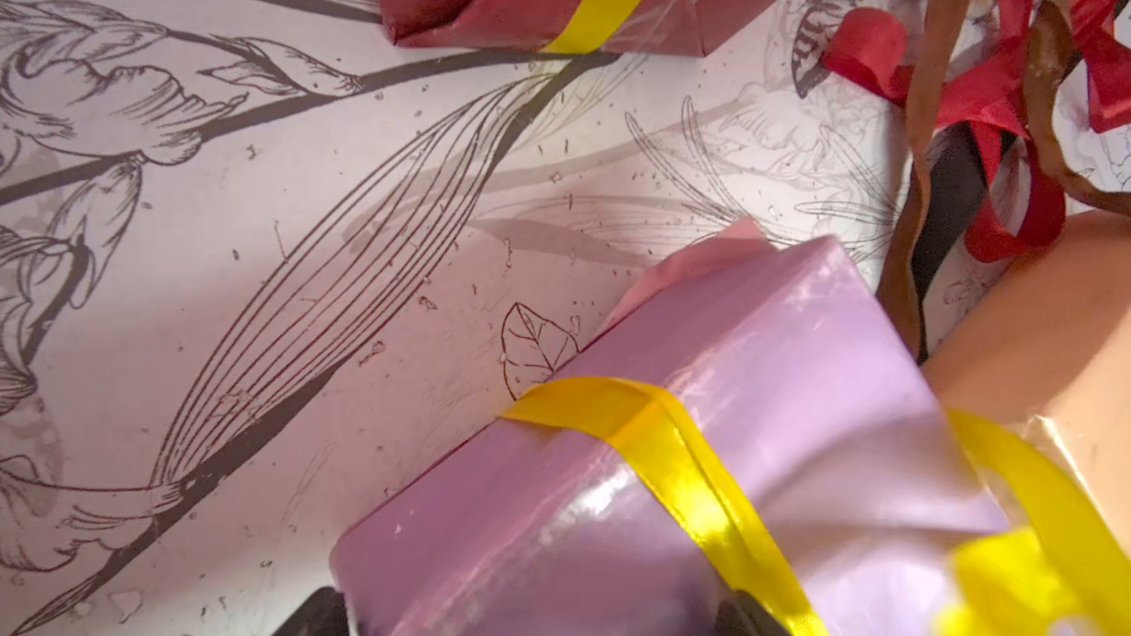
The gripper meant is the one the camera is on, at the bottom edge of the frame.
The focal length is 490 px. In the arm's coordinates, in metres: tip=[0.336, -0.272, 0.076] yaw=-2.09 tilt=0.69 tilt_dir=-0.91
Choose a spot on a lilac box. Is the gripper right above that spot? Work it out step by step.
Lilac box: at (534, 596)
Where the gripper would land: (533, 617)
Gap right in the picture ~ -0.004 m
Gap up in the picture ~ 0.008 m
Picture right, in the arm's axes = (cos(yaw), sin(yaw)) = (cos(-2.09), sin(-2.09)) = (-0.496, -0.868)
Picture up, in the arm's axes = (-sin(yaw), cos(yaw)) = (0.868, -0.496)
Move = gap right * picture right + gap up * picture up = -0.004 * (-0.496, -0.868) + 0.008 * (0.868, -0.496) = (0.009, 0.000) m
Goal = tip + move = (0.336, -0.272) + (0.009, 0.000) = (0.345, -0.272) m
Length of the move = sqrt(0.009**2 + 0.000**2) = 0.009 m
Lined up (within 0.02 m)? 0.009 < 0.02, so yes
